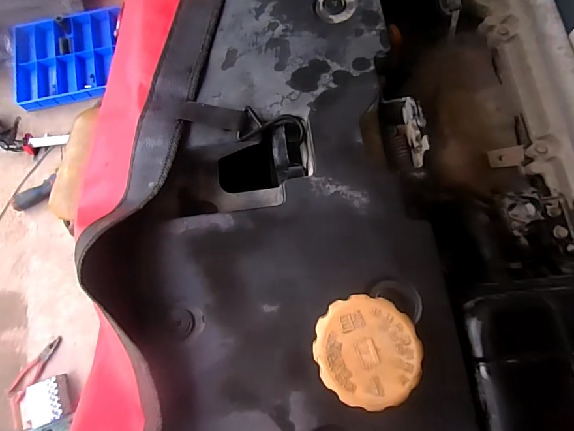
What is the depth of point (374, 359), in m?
0.229
